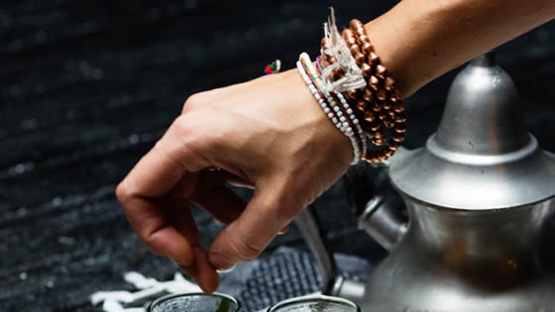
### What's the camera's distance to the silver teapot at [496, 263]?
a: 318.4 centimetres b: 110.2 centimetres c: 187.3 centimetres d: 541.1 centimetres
b

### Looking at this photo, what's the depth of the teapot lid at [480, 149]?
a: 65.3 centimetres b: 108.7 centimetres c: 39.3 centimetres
b

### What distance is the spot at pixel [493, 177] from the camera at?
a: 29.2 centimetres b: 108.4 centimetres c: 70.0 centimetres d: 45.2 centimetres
b

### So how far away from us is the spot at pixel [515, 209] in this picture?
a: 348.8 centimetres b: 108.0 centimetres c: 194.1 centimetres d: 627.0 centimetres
b

